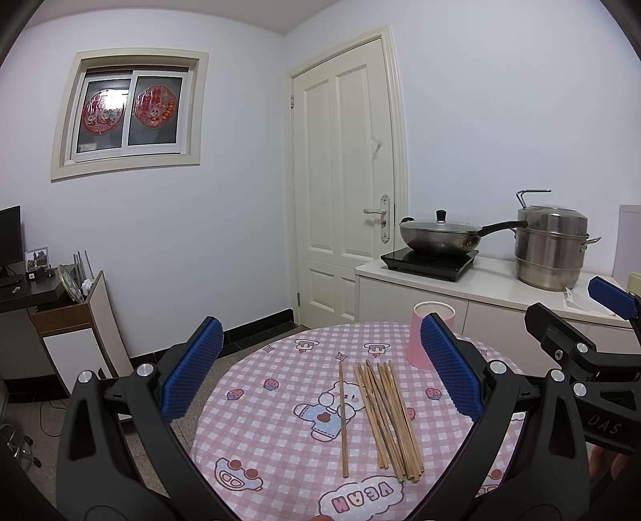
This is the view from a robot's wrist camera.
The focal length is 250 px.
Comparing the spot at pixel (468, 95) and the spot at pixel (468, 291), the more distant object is the spot at pixel (468, 95).
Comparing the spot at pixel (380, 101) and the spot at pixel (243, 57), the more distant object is the spot at pixel (243, 57).
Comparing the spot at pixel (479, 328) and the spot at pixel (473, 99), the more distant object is the spot at pixel (473, 99).
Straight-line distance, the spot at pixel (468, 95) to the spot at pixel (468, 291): 0.887 m.
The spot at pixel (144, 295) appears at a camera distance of 1.229 m.
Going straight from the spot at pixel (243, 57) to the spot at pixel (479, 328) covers 2.159 m.
